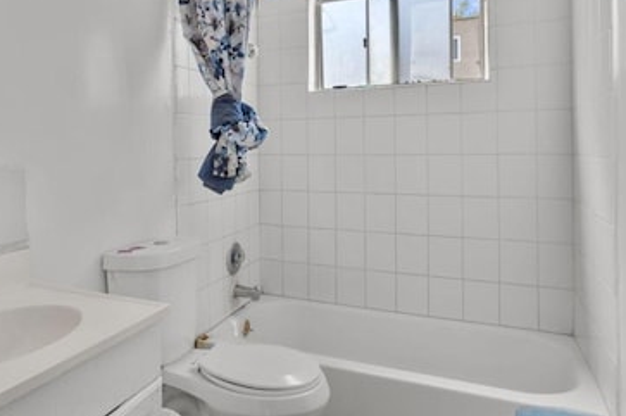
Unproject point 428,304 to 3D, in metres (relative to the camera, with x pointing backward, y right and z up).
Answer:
(-2.75, 0.56, -0.47)

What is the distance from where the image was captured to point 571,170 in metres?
2.50

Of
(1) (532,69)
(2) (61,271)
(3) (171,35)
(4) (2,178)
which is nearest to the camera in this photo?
(4) (2,178)

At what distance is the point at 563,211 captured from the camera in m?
2.53

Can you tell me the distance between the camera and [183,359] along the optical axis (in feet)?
6.11

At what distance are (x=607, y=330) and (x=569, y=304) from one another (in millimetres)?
612

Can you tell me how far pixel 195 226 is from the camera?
2222mm

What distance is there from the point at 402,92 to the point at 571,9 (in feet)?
2.60

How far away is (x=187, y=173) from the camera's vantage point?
213 cm

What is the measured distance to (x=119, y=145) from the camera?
1.71m

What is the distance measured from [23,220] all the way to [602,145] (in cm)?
197

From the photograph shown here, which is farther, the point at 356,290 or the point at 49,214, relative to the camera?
the point at 356,290

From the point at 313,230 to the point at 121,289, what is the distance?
4.50ft

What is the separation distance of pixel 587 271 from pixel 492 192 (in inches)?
20.3

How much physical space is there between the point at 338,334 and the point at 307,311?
0.65ft

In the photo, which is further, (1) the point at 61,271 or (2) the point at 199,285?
(2) the point at 199,285

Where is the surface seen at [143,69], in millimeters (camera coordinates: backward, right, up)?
(-1820, -668, 544)

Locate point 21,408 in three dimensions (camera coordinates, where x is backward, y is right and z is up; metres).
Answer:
(-0.82, -0.50, -0.34)

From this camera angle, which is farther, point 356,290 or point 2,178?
point 356,290

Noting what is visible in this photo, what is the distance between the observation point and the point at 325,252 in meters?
2.86

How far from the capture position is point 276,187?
2.90 meters

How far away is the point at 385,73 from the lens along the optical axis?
2720 mm

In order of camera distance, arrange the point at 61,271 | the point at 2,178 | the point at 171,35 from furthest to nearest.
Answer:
the point at 171,35 → the point at 61,271 → the point at 2,178
